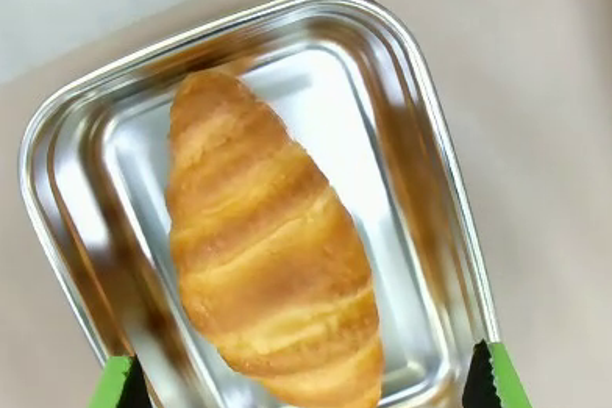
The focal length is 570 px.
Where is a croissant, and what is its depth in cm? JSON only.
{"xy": [266, 241], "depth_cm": 18.1}
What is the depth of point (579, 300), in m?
0.234
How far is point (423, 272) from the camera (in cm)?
22.6
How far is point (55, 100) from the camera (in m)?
0.158
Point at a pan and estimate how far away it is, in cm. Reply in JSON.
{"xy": [75, 166], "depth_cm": 19.2}
